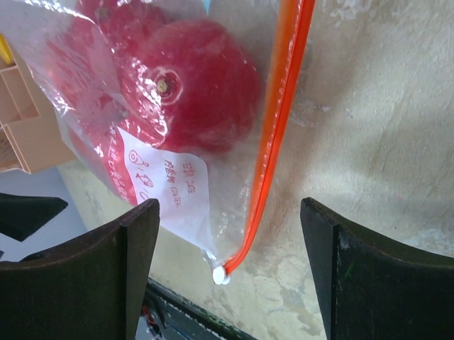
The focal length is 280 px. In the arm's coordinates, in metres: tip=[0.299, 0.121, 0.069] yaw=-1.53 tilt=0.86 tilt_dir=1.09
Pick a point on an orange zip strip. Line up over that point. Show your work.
Orange zip strip: at (281, 106)
Going straight down, the gripper lands at: (260, 185)
Error right in the image ≈ 0.012 m
Error up in the image ≈ 0.050 m
Image right, in the arm's axes = (cos(yaw), sin(yaw)) = (cos(-1.53), sin(-1.53)) = (0.041, -0.999)
Image up, in the arm's axes = (-sin(yaw), cos(yaw)) = (0.999, 0.041)
Move = error right × image right + error up × image up = 0.012 × (0.041, -0.999) + 0.050 × (0.999, 0.041) = (0.050, -0.010) m
New position = tip + move = (0.299, 0.121) + (0.050, -0.010) = (0.349, 0.111) m
Distance to move = √(0.050² + (-0.010)²) = 0.051 m
Lined up before the move (within 0.02 m)? 0.051 ≥ 0.02, so no
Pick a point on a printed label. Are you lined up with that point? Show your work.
Printed label: at (159, 177)
Going straight down, the gripper lands at: (260, 185)
Error right in the image ≈ -0.042 m
Error up in the image ≈ 0.005 m
Image right, in the arm's axes = (cos(yaw), sin(yaw)) = (cos(-1.53), sin(-1.53)) = (0.041, -0.999)
Image up, in the arm's axes = (-sin(yaw), cos(yaw)) = (0.999, 0.041)
Move = error right × image right + error up × image up = -0.042 × (0.041, -0.999) + 0.005 × (0.999, 0.041) = (0.003, 0.042) m
New position = tip + move = (0.299, 0.121) + (0.003, 0.042) = (0.302, 0.163) m
Distance to move = √(0.003² + 0.042²) = 0.042 m
Lined up (within 0.02 m)? 0.042 ≥ 0.02, so no
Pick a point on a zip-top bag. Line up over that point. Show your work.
Zip-top bag: at (186, 217)
Going straight down, the gripper lands at: (260, 185)
Error right in the image ≈ -0.043 m
Error up in the image ≈ -0.034 m
Image right, in the arm's axes = (cos(yaw), sin(yaw)) = (cos(-1.53), sin(-1.53)) = (0.041, -0.999)
Image up, in the arm's axes = (-sin(yaw), cos(yaw)) = (0.999, 0.041)
Move = error right × image right + error up × image up = -0.043 × (0.041, -0.999) + (-0.034) × (0.999, 0.041) = (-0.036, 0.042) m
New position = tip + move = (0.299, 0.121) + (-0.036, 0.042) = (0.263, 0.163) m
Distance to move = √((-0.036)² + 0.042²) = 0.055 m
Lined up before the move (within 0.02 m)? 0.055 ≥ 0.02, so no
